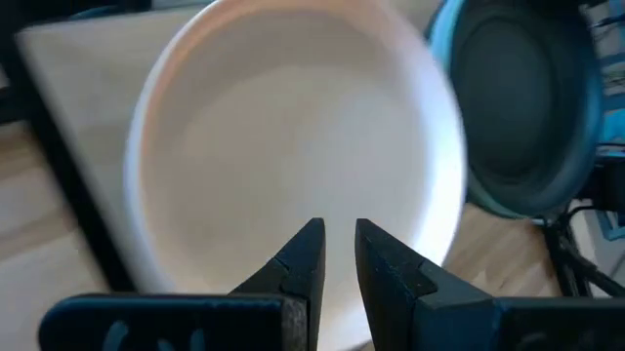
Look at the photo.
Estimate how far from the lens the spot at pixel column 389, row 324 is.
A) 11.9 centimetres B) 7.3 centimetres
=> B
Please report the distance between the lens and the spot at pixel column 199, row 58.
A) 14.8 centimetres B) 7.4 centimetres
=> A
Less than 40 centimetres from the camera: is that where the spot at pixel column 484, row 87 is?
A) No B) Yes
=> B
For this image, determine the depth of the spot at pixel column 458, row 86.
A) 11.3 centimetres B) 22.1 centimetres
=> B
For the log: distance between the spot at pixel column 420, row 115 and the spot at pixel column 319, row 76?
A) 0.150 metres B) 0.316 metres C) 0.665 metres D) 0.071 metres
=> D
